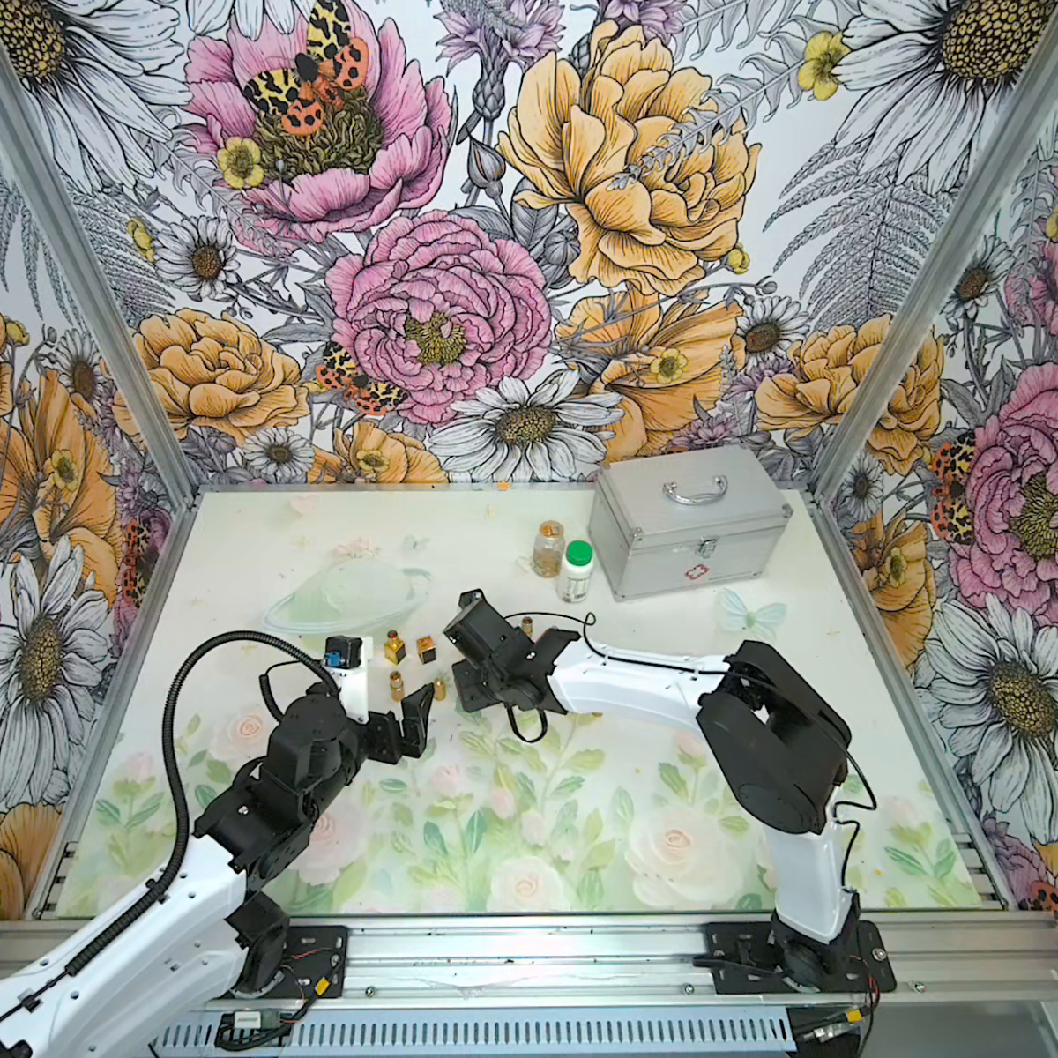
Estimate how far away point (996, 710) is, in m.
0.874
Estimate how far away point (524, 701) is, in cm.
69.4
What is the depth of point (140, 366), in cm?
106.6
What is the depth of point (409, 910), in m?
0.788
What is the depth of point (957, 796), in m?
0.928
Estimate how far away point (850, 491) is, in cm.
121.1
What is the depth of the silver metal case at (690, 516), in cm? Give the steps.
Edges: (679, 449), (700, 584)
Physical size: about 21.7 cm
Size in the image = sqrt((700 - 679)^2 + (584 - 449)^2) = 137 px
Focal length: about 670 px
Distance = focal length * physical size / size in the image = 670 * 21.7 / 137 = 106.1 cm
